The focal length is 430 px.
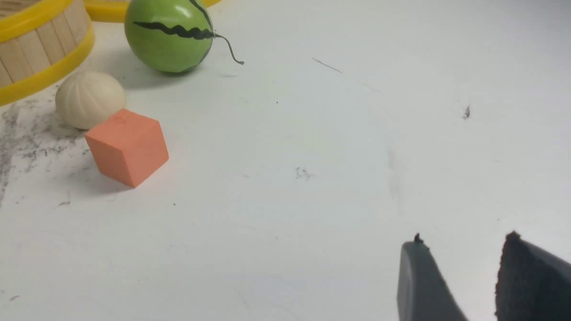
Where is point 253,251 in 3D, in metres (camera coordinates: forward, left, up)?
(0.257, 0.019, -0.054)

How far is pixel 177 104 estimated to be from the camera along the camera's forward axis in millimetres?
375

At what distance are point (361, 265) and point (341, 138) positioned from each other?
0.114 m

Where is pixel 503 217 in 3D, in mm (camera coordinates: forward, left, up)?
(266, -134, -35)

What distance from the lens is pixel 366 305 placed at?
22.7 centimetres

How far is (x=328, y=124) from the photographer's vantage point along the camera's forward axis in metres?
0.344

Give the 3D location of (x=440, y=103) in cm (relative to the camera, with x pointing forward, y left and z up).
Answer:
(35.6, -12.7, 4.7)

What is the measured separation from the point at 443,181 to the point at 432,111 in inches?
3.14

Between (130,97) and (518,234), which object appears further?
(130,97)

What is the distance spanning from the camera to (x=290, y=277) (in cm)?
24.3

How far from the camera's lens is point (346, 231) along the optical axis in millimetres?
264

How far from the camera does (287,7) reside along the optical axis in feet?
1.681

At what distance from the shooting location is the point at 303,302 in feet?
0.757

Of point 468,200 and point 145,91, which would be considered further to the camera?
point 145,91

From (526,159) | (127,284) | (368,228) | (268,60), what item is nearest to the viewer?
(127,284)

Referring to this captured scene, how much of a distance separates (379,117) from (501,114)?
94 millimetres

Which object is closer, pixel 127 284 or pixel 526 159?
pixel 127 284

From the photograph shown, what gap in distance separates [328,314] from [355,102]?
0.192 m

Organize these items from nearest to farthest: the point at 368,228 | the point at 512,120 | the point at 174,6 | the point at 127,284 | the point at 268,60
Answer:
the point at 127,284, the point at 368,228, the point at 512,120, the point at 174,6, the point at 268,60

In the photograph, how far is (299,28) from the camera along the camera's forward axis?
1.540ft

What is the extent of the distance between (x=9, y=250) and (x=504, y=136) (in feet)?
1.121

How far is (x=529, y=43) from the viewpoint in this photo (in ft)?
1.387

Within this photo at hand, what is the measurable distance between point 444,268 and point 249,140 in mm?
167
